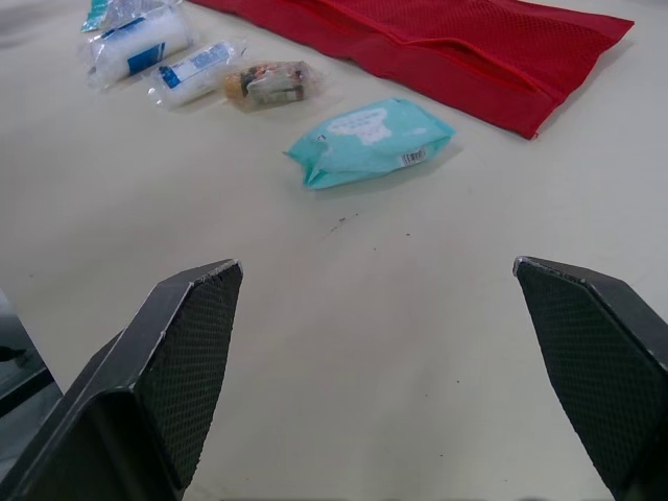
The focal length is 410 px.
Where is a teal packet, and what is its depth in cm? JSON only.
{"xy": [386, 136], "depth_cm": 24.6}
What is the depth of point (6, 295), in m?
0.20
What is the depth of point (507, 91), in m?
0.28
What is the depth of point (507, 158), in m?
0.25
